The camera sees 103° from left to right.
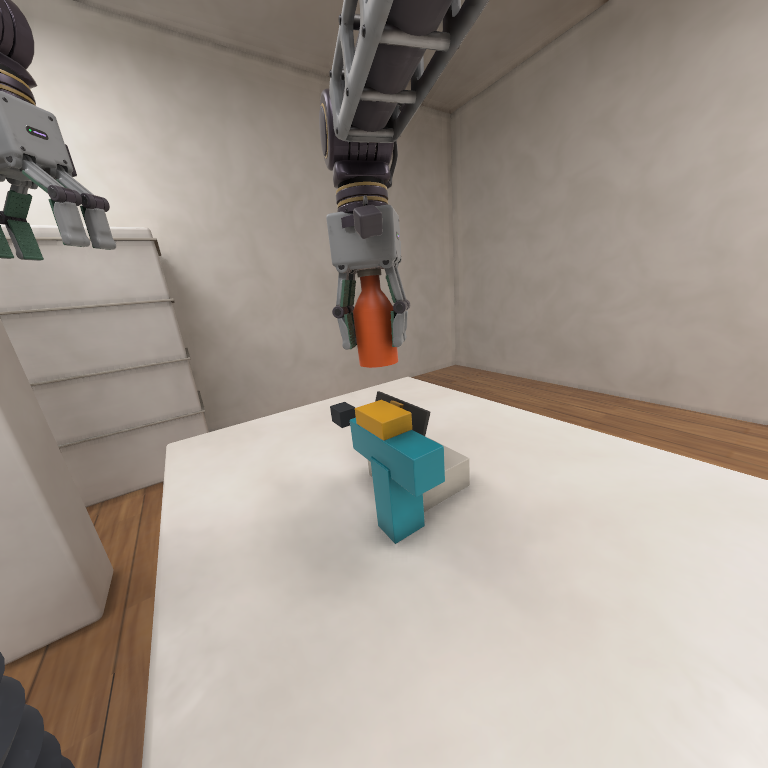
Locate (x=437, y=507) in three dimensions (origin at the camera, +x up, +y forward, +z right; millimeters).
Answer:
(-216, 532, 94)

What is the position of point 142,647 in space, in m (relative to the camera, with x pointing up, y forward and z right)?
(-0.985, 1.138, -0.903)

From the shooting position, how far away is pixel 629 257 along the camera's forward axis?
2654 mm

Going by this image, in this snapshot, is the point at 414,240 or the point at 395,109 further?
the point at 414,240

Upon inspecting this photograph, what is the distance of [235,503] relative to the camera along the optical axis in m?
0.594

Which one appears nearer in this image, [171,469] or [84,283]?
[171,469]

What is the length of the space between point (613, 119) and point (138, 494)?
15.373 ft

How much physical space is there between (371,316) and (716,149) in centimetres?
329.1

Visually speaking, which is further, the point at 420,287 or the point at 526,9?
the point at 420,287

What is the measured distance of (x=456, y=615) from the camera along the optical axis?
35.6cm

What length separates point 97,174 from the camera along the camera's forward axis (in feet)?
7.304

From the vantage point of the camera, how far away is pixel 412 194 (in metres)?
3.701

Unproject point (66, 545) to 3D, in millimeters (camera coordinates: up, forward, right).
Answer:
(-609, 1148, -1198)

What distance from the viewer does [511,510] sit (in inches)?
20.05

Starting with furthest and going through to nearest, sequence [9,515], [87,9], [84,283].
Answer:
[87,9]
[84,283]
[9,515]

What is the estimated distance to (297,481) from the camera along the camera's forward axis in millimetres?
646

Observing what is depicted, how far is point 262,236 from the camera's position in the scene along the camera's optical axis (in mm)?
2897

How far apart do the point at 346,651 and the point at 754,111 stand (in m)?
3.564

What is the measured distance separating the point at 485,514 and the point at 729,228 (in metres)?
3.106

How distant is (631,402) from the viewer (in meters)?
2.812

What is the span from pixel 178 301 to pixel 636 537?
126.48 inches

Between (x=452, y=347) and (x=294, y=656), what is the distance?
14.739 feet

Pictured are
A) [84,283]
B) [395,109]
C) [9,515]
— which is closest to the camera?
[395,109]
